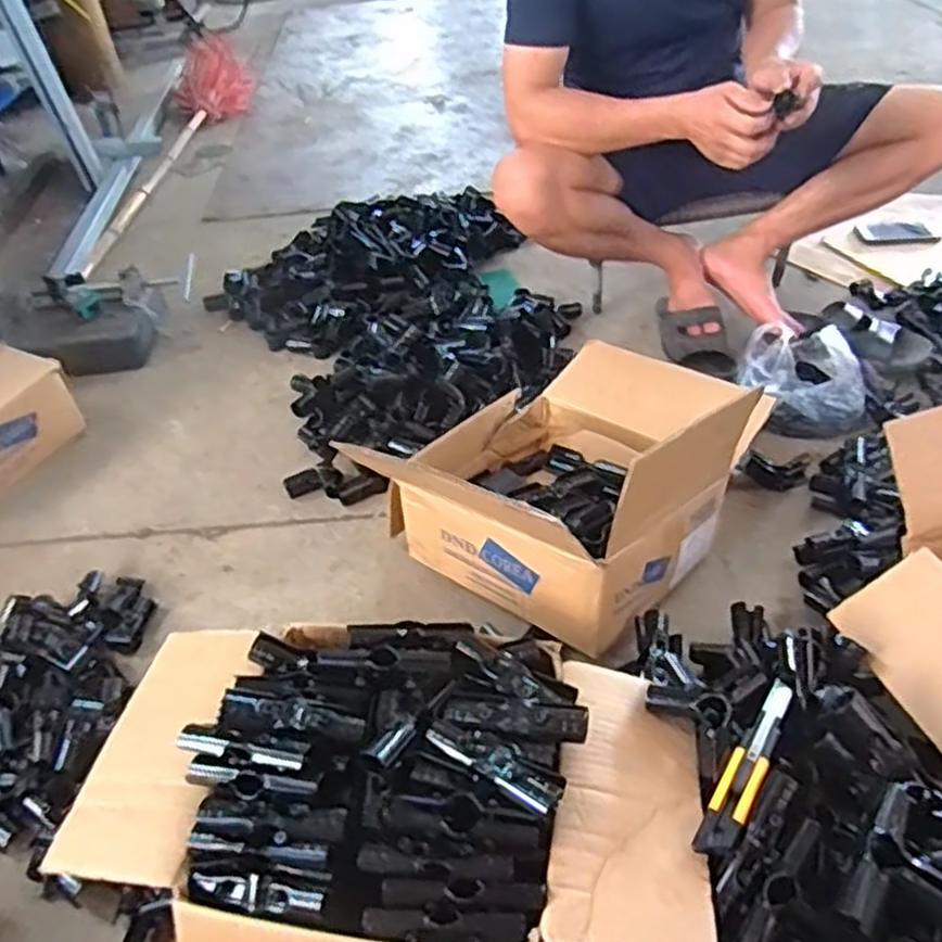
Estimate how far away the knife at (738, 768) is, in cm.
72.3
